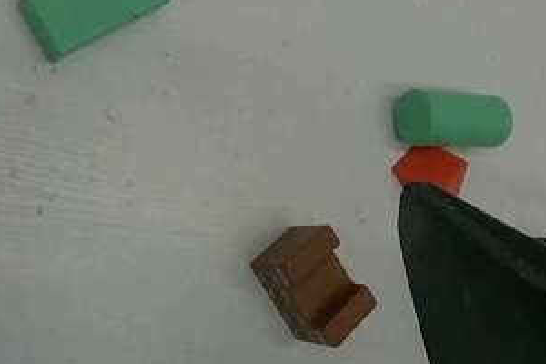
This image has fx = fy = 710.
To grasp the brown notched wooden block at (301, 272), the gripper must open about 3.3 centimetres.
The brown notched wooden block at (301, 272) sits 30.6 centimetres from the camera.
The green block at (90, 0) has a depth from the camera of 29.6 centimetres.
